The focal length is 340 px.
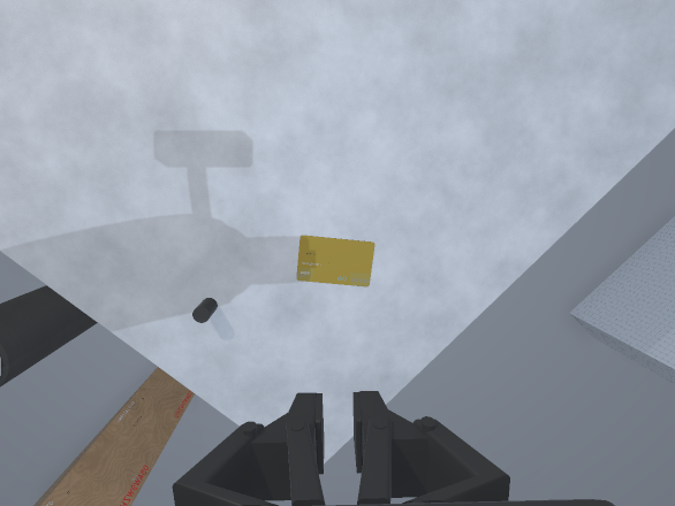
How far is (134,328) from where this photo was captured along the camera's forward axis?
15.55 inches

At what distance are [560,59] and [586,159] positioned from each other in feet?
0.365

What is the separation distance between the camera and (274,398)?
0.426 meters

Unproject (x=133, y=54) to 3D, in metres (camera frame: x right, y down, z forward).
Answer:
(-0.206, -0.200, 0.333)

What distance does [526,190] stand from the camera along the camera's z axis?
1.272ft

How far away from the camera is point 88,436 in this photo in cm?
146.7

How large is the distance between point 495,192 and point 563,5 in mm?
196

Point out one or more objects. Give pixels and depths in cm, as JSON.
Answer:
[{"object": "card", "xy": [334, 261], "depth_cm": 39.1}, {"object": "cap", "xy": [204, 309], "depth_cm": 36.5}]

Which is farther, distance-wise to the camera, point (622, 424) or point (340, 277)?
point (622, 424)

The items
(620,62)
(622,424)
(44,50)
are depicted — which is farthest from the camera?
(622,424)

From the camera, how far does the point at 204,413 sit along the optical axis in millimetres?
1476

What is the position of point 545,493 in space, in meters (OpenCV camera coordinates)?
(0.997, 1.161, 1.676)

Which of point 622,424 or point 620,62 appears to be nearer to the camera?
point 620,62

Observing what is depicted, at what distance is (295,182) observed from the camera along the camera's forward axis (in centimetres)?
37.0

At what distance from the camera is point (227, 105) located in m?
0.349

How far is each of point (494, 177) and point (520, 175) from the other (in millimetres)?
29

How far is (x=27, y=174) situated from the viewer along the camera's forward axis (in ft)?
1.152

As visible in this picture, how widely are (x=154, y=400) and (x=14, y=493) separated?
0.979 metres
